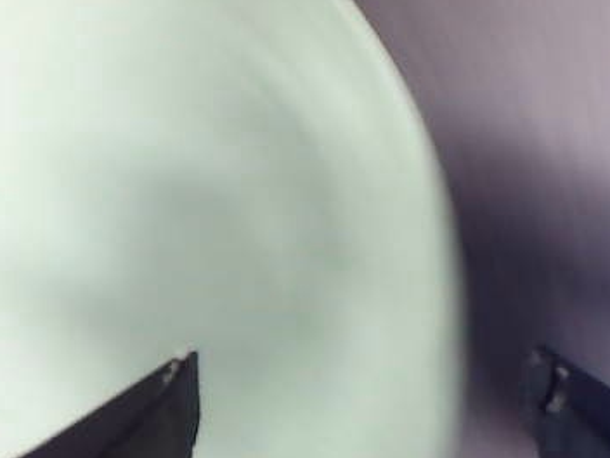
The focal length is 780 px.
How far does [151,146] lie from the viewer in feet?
0.649

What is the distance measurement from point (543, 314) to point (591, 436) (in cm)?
6.6

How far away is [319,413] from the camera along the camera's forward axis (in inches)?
7.15

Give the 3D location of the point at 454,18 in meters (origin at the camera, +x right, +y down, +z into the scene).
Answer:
(0.033, -0.047, 0.173)

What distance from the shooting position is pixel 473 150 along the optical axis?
6.69 inches

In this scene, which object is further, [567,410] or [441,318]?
[441,318]

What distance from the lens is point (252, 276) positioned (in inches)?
7.44

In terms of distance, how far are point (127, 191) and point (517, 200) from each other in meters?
0.097

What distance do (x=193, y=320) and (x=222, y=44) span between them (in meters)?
0.066

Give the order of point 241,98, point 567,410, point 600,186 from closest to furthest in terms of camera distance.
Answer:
point 567,410 < point 600,186 < point 241,98

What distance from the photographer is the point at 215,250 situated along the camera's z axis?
0.192m

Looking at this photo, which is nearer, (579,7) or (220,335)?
(579,7)

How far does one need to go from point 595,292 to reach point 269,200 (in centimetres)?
7.6

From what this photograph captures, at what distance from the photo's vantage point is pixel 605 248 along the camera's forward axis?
161mm

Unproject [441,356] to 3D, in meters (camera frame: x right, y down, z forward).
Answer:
(0.030, 0.028, 0.173)

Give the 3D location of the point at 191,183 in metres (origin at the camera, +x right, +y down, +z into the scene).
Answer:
(-0.027, -0.011, 0.194)

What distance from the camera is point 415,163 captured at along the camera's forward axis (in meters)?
0.174

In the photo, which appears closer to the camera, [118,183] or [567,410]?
[567,410]

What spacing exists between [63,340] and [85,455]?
11.9 centimetres

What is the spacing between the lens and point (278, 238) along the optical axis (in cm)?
18.4

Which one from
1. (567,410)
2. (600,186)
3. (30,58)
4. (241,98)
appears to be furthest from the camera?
(30,58)

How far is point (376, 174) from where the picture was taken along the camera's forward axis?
17.6cm

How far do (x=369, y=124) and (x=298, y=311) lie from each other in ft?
0.151
